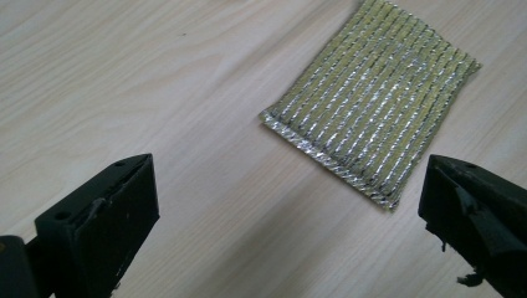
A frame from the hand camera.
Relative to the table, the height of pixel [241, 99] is 0.0 cm.
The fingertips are 5.0 cm off the table.
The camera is 16.0 cm above the table.
